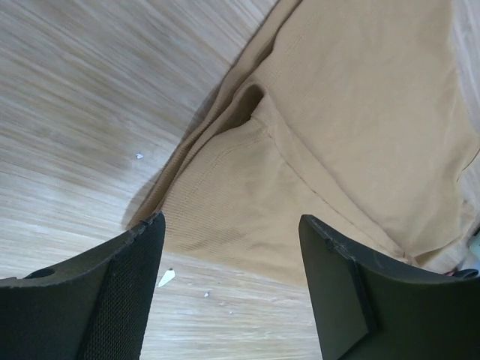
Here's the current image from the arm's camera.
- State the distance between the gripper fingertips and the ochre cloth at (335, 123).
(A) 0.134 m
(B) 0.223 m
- A
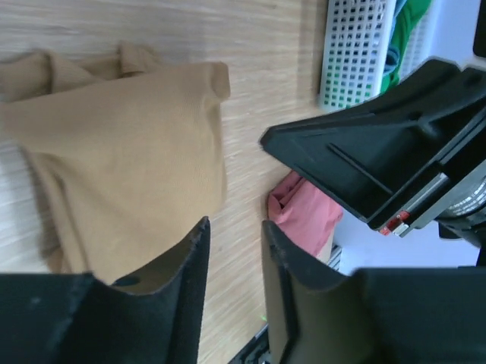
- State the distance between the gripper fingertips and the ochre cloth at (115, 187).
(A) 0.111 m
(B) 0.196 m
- A
